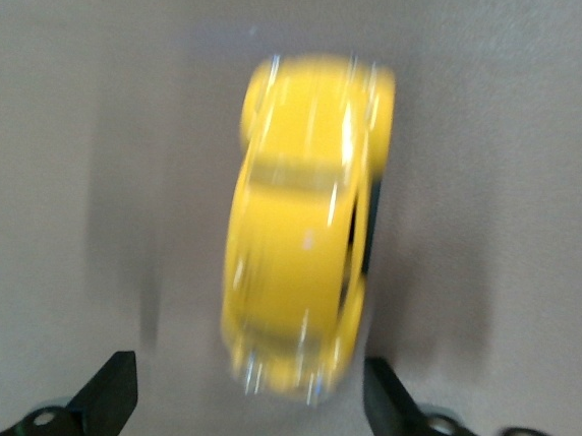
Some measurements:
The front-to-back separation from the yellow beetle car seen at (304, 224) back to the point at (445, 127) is 22 mm.
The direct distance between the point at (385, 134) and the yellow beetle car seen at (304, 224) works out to 36 mm.
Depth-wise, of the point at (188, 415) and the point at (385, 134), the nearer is the point at (385, 134).
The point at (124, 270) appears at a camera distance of 155 mm.
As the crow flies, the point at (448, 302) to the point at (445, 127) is 57 mm.
